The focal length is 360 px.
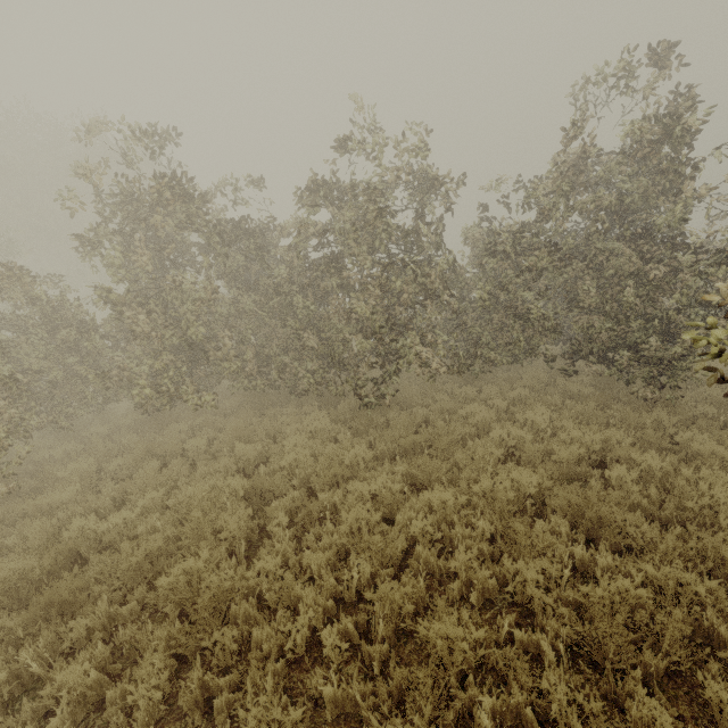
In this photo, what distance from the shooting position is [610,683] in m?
3.39

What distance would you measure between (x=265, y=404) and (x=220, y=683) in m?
7.66

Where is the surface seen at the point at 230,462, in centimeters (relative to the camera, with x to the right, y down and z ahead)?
(-284, 209, 775)

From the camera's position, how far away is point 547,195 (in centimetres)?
852

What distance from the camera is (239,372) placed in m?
10.1

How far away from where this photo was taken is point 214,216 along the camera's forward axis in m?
10.8

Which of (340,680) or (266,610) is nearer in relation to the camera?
(340,680)

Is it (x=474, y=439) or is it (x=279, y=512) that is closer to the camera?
(x=279, y=512)

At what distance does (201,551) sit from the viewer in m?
5.25

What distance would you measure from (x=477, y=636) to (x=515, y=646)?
2.23 feet

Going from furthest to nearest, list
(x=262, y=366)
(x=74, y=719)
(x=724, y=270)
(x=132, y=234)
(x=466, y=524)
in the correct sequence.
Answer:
(x=262, y=366), (x=132, y=234), (x=724, y=270), (x=466, y=524), (x=74, y=719)

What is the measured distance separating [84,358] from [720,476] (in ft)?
42.6

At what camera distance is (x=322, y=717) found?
3494 mm

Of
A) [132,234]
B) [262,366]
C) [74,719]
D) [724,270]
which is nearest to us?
[74,719]

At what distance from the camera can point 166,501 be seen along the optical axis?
692 cm

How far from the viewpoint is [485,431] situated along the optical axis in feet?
27.0

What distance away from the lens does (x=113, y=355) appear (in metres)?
9.28

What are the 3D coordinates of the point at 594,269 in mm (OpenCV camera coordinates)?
(5147, -2122, 8133)

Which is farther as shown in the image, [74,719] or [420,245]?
[420,245]

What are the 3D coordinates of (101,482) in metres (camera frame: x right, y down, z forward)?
(-5.66, 2.57, 7.86)

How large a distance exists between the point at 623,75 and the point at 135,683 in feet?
41.0

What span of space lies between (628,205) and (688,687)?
27.3 ft

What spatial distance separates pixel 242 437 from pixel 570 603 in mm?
6871
